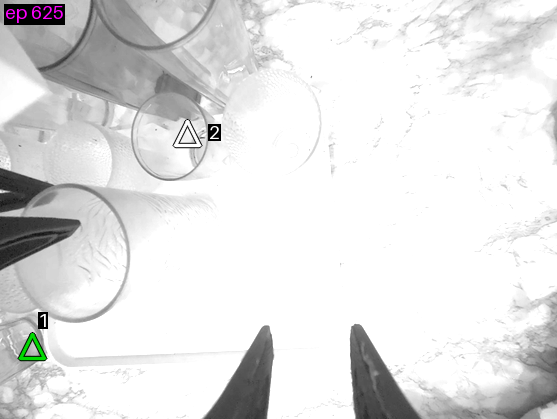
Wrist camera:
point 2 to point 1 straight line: 32.6 cm
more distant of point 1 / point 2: Point 1
